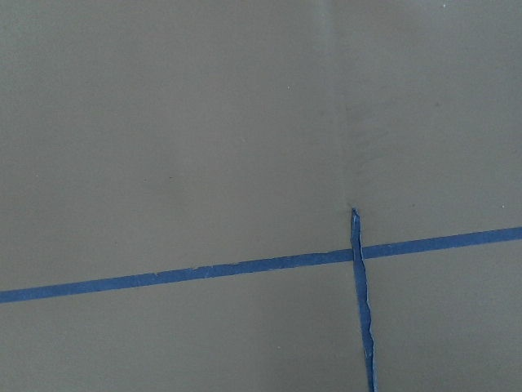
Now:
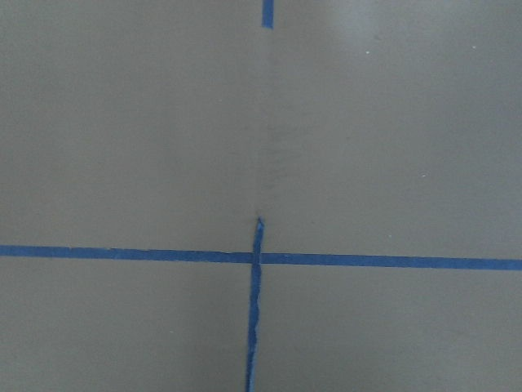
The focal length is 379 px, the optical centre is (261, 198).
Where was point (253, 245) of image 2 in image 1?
[351, 240]
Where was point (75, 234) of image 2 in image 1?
[159, 259]
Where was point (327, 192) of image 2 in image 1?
[424, 168]
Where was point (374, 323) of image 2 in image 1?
[501, 305]
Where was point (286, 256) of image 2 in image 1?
[390, 246]
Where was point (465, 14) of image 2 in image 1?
out of view
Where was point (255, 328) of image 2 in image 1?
[368, 330]
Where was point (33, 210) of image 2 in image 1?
[110, 240]
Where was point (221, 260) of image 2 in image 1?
[319, 262]
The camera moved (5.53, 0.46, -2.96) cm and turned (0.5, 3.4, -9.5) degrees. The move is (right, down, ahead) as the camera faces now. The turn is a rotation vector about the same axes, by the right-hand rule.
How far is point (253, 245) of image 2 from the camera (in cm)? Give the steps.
Match in image 1: (351, 240)
Lens distortion: small
With the camera's turn undone = (351, 240) rotated by (-0.5, -3.4, 9.5) degrees = (319, 255)
Disparity in x = 319 - 253 = 66 px
Pixels from centre = 319 - 261 = 58 px
Depth = (focal length * move right - pixels from centre * move ahead) / disparity = (379 * 5.53 - 58 * (-2.96)) / 66 = (2095.87 - (-171.68)) / 66 = 2267.55 / 66 = 34.4 cm
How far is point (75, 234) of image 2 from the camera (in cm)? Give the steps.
Match in image 1: (159, 259)
Lens distortion: small
With the camera's turn undone = (159, 259) rotated by (-0.5, -3.4, 9.5) degrees = (125, 244)
Disparity in x = 125 - 75 = 50 px
Pixels from centre = 125 - 261 = -136 px
Depth = (focal length * move right - pixels from centre * move ahead) / disparity = (379 * 5.53 - (-136) * (-2.96)) / 50 = (2095.87 - 402.56) / 50 = 1693.31 / 50 = 33.9 cm
